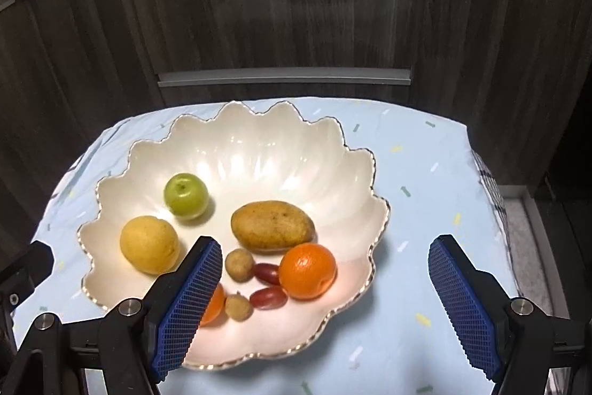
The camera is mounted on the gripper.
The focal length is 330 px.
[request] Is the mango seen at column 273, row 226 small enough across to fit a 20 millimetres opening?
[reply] No.
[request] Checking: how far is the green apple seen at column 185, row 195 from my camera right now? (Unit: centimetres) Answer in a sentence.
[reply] The z-distance from the camera to the green apple seen at column 185, row 195 is 30.1 centimetres.
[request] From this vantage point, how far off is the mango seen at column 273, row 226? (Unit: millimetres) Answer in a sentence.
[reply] The range from the camera to the mango seen at column 273, row 226 is 279 millimetres.
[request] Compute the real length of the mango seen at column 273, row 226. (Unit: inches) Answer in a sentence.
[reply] Physically, the mango seen at column 273, row 226 is about 2.8 inches in length.
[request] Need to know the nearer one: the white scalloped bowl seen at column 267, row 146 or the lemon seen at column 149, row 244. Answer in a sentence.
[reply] Weighing the white scalloped bowl seen at column 267, row 146 against the lemon seen at column 149, row 244 for camera distance, the nearer is the lemon.
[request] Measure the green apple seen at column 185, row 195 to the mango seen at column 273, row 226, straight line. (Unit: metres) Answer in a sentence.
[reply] The green apple seen at column 185, row 195 and the mango seen at column 273, row 226 sit about 0.097 metres from each other.
